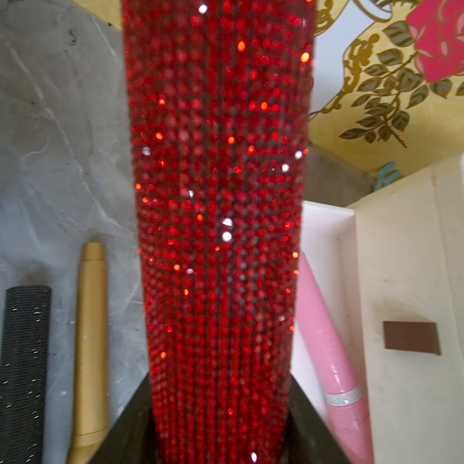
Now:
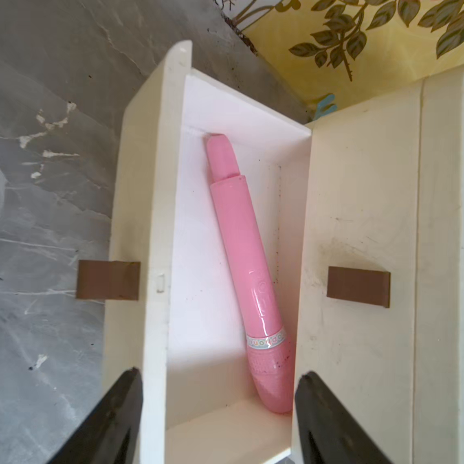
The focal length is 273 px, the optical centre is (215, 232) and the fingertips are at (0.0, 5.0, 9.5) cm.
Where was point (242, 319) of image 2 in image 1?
[319, 377]
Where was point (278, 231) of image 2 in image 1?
[345, 295]
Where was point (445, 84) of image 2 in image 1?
[448, 168]
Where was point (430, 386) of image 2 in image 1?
out of view
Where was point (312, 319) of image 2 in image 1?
[377, 372]
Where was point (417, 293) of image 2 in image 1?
[461, 339]
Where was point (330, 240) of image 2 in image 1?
[382, 299]
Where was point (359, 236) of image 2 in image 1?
[404, 294]
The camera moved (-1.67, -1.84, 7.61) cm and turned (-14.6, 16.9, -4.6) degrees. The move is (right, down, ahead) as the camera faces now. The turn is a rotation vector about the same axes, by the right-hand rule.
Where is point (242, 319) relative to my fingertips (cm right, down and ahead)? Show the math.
Same point in image 1: (319, 377)
Lens distortion: small, but non-square pixels can throw off triangulation
Depth ≈ 26.7 cm
Right of the camera ≈ 2.7 cm
Down from the camera ≈ 8.0 cm
From the fingertips = (right, down, depth) - fingertips = (2.7, 8.0, 26.7) - (0.0, 5.0, 9.5) = (2.7, 3.0, 17.2) cm
Would closing now pinch that exact spot? no
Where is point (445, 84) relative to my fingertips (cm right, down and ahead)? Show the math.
Same point in image 1: (448, 168)
Lens distortion: small
Corrected for the turn = (448, 168) rotated by (14.6, -16.9, 4.6) degrees = (352, 122)
Disparity in x = 352 - 445 = -93 px
Pixels from centre = 352 - 215 = 137 px
Depth = (focal length × move right - pixels from centre × move ahead) / disparity = (273 × (-1.67) - 137 × 7.61) / (-93) = (-455.91 - 1042.57) / (-93) = -1498.48 / (-93) = 16.1 cm
Right of the camera ≈ 13.6 cm
Down from the camera ≈ -8.1 cm
From the fingertips = (right, down, depth) - fingertips = (13.6, -8.1, 16.1) - (0.0, 5.0, 9.5) = (13.6, -13.1, 6.6) cm
Would closing now pinch that exact spot? no
